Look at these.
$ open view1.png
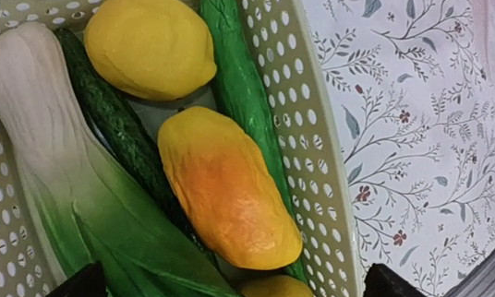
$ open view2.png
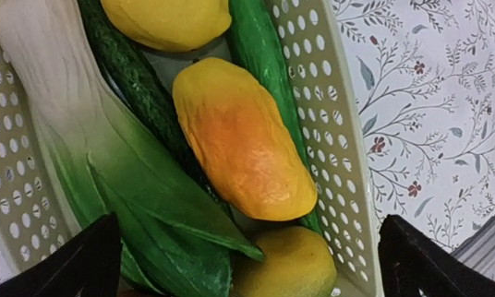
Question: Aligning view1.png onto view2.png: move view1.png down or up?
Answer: up

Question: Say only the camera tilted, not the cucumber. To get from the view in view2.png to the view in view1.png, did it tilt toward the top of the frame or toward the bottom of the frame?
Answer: toward the top of the frame

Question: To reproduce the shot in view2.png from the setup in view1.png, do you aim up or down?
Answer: down

